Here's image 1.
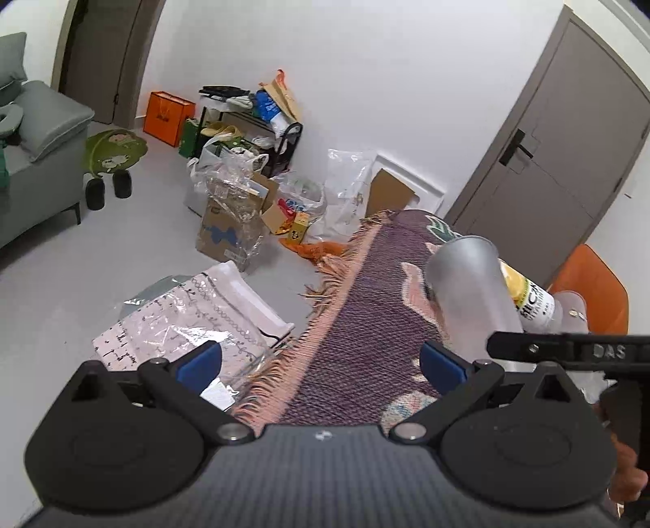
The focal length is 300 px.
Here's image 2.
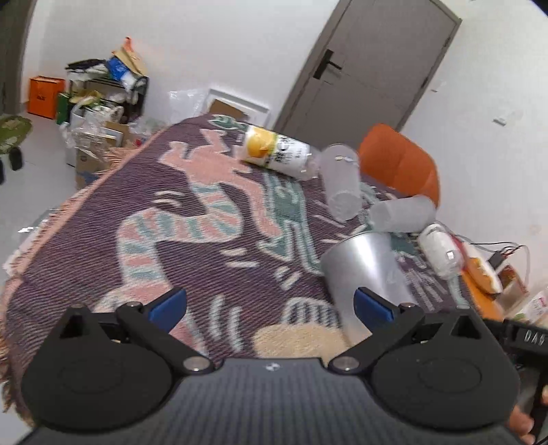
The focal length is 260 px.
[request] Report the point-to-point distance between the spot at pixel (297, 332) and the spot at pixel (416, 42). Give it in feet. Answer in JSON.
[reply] {"value_ft": 6.7}
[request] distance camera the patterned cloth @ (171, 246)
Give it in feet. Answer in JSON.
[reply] {"value_ft": 0.7}
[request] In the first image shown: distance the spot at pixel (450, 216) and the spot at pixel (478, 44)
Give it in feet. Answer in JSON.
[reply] {"value_ft": 3.4}
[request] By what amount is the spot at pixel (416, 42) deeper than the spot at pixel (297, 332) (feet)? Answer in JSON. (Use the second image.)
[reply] {"value_ft": 3.3}
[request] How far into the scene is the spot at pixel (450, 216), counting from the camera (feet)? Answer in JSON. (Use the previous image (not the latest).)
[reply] {"value_ft": 5.4}
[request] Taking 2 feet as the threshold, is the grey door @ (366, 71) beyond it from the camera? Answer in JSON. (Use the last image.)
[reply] {"value": true}
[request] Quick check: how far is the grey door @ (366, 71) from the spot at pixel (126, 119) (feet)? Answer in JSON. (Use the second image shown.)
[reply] {"value_ft": 5.5}
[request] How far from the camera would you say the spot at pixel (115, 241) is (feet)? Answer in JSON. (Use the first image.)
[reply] {"value_ft": 3.6}
